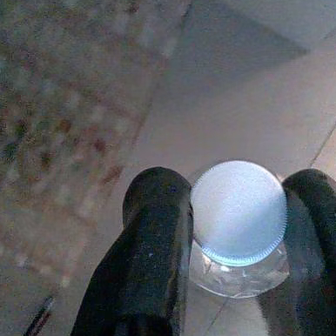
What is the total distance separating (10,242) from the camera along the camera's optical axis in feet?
2.49

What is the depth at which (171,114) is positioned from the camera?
0.65 metres

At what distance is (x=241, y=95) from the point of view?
0.62 meters

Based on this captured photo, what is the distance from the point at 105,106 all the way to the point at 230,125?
235 millimetres

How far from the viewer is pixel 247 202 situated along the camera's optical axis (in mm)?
95

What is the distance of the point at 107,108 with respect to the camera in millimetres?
677

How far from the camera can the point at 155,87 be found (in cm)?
65.2

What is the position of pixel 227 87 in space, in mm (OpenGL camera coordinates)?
(107, 144, -622)

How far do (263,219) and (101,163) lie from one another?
2.042ft

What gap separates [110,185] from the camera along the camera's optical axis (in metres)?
0.70

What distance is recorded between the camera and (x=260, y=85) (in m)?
0.61

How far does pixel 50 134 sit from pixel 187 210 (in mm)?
665

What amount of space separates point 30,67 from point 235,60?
0.38 meters

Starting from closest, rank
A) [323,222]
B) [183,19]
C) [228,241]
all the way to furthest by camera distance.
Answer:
[323,222] → [228,241] → [183,19]

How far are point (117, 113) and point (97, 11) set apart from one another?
0.602 feet

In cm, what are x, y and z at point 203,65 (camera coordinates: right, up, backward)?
(6.5, 18.3, -62.7)

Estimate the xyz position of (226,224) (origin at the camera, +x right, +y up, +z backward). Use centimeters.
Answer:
(1.6, -1.5, -9.5)

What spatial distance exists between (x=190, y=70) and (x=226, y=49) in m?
0.07

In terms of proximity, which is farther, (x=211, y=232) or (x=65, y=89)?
(x=65, y=89)

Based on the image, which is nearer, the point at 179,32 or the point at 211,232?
the point at 211,232

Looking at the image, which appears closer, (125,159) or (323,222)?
(323,222)

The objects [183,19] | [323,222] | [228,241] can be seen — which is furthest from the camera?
[183,19]

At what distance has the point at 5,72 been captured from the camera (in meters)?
0.70
